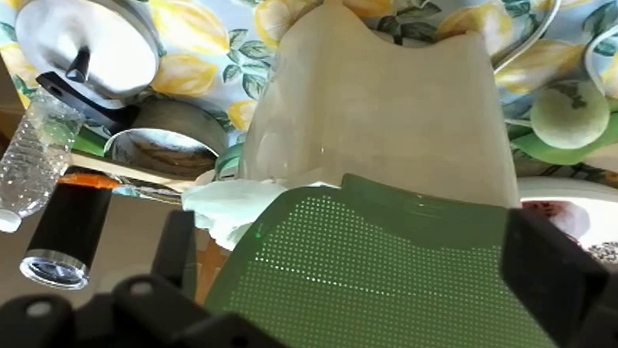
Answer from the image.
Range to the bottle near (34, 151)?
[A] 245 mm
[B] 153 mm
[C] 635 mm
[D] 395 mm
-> [C]
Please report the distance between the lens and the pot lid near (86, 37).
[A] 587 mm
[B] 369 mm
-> [A]
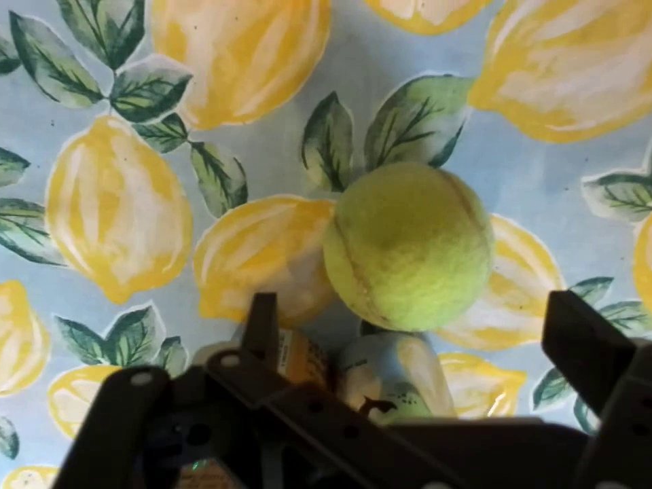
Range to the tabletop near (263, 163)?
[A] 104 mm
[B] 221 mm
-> [B]
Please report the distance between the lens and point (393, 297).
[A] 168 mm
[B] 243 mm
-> [A]
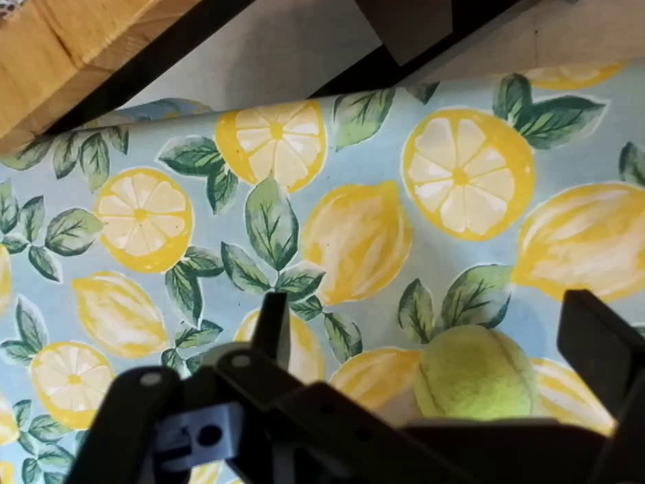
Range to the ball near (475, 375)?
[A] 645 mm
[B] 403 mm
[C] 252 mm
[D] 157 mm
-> [C]
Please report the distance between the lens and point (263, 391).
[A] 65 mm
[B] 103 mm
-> [B]
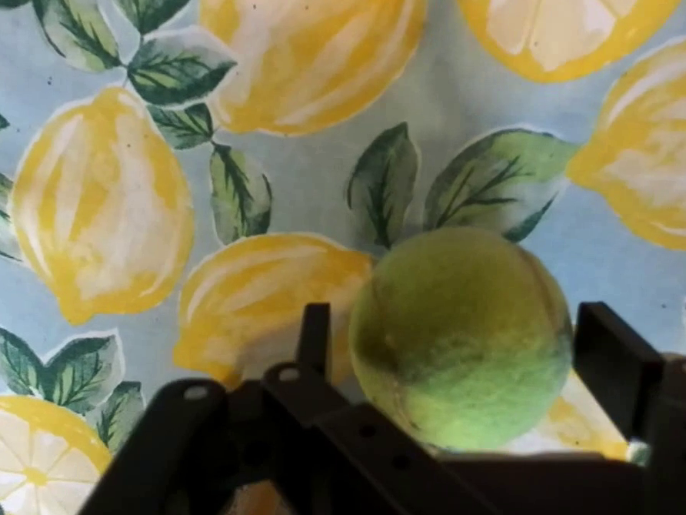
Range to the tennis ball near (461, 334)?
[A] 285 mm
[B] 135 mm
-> [B]
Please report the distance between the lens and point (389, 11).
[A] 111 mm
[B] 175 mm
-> [B]
